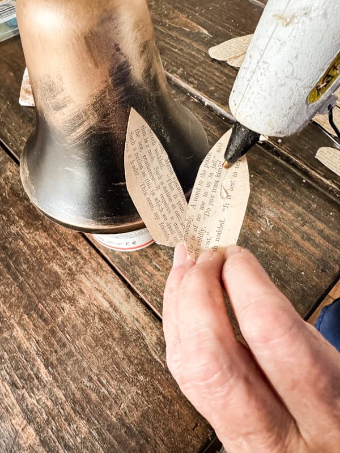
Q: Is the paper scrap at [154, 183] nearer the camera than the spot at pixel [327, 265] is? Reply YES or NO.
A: YES
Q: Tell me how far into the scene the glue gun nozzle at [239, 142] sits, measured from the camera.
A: Roughly 21.1 centimeters
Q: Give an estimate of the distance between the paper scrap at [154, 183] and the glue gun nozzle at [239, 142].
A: Roughly 3.9 centimeters
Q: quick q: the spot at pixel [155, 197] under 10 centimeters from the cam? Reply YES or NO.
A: NO
